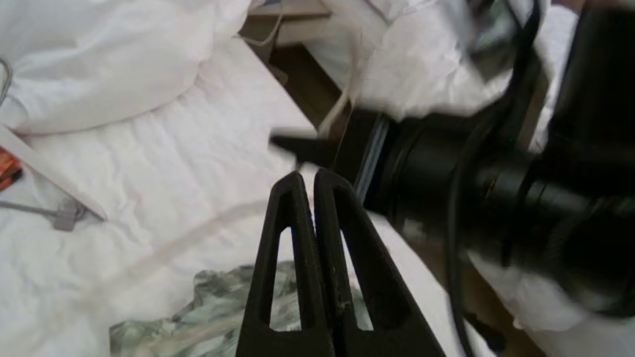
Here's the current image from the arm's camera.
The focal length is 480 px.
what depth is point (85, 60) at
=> about 76.4 cm
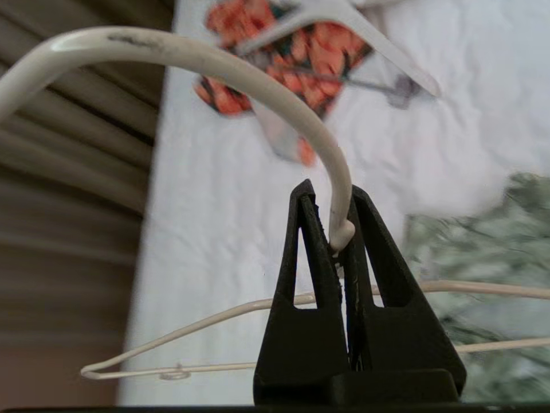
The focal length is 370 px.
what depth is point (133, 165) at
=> about 159.2 cm
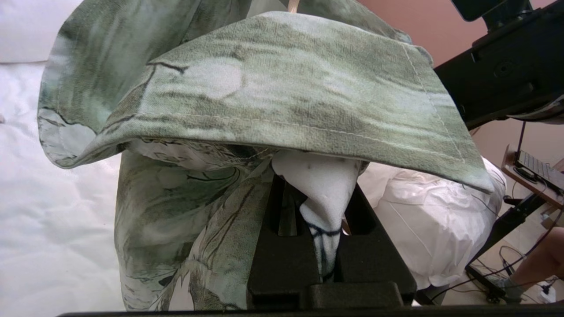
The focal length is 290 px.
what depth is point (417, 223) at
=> about 94.8 cm
